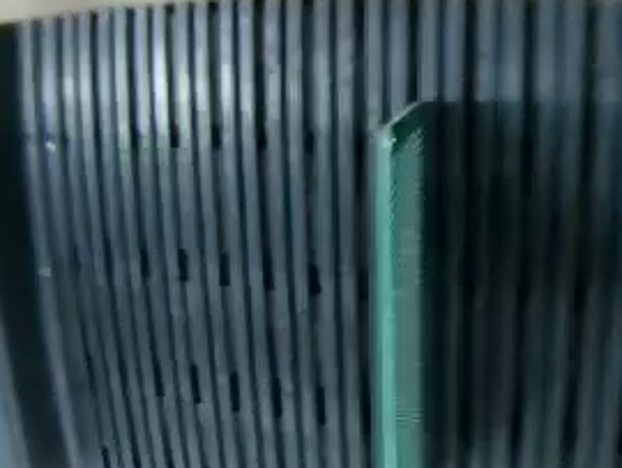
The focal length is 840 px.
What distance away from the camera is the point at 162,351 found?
283mm

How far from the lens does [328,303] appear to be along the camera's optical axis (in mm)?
252

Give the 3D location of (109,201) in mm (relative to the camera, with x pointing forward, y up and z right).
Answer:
(279, 12, -69)

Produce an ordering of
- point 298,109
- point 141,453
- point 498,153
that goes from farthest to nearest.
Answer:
point 141,453 → point 298,109 → point 498,153

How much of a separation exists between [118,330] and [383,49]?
138mm

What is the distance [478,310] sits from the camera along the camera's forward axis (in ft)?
0.762

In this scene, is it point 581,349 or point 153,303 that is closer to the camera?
point 581,349

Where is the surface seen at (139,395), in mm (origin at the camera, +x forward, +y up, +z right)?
(293, -56, -63)

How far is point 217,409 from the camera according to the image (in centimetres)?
28.2

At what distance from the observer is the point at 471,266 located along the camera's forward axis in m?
0.234

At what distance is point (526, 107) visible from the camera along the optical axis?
0.218 meters

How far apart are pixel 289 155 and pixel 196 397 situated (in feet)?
0.305

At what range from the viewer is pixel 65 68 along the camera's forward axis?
0.912 feet

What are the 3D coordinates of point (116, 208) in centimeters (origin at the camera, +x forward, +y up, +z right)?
(27.9, 0.9, -6.6)

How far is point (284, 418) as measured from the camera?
27.0cm

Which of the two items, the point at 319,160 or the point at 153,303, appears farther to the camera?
the point at 153,303

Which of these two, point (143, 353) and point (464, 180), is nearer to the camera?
point (464, 180)

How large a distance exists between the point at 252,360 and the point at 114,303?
5.7 cm

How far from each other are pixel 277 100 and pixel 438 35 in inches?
2.05

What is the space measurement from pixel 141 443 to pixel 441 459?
115 mm

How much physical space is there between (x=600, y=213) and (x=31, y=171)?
19.5 cm

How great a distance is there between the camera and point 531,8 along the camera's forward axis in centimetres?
21.3

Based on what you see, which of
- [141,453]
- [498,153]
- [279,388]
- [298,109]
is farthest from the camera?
[141,453]
